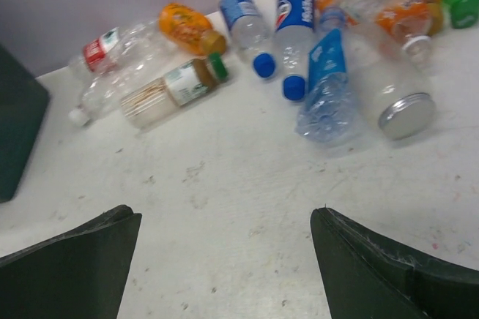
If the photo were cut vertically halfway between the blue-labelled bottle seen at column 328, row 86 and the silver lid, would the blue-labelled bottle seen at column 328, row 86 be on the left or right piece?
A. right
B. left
B
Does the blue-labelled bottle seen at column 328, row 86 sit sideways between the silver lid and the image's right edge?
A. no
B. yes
A
